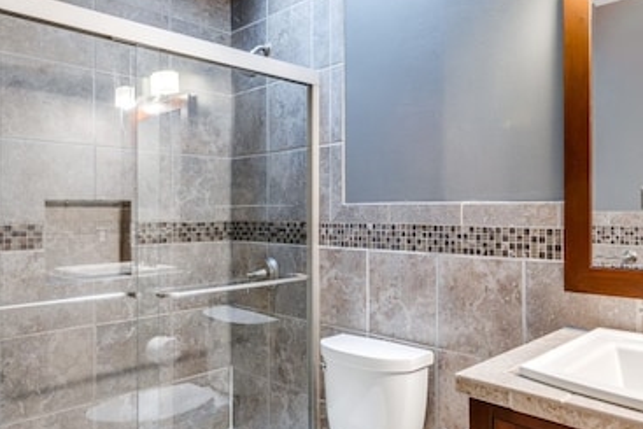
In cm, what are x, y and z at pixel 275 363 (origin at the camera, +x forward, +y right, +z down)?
(221, -18, 64)

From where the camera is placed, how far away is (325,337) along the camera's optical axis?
211 cm

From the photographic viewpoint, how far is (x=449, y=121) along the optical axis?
1626 millimetres

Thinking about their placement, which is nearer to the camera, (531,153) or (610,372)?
(610,372)

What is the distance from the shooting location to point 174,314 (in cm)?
213

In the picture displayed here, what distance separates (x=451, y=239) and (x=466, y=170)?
23 centimetres

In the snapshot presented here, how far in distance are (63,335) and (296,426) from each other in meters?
0.98

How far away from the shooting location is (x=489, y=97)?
1.51 metres

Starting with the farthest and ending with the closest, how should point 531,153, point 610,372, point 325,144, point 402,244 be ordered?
point 325,144
point 402,244
point 531,153
point 610,372

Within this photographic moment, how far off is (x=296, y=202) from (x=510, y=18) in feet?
3.64

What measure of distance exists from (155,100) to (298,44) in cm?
67

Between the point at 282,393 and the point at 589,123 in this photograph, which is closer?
the point at 589,123

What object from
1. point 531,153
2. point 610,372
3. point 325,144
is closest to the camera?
point 610,372

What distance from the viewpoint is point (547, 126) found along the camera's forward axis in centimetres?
137

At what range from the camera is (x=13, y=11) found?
1.52m

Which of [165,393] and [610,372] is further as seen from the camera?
[165,393]

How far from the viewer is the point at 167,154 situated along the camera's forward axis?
209cm

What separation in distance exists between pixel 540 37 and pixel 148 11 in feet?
5.78

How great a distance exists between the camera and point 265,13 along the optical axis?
7.93ft

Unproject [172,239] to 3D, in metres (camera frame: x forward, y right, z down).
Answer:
(2.10, -0.58, 0.10)

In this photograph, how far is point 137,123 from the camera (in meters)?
2.00

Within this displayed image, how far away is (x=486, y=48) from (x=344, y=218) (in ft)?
2.76

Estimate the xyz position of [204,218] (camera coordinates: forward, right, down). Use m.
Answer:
(2.17, -0.47, 0.01)
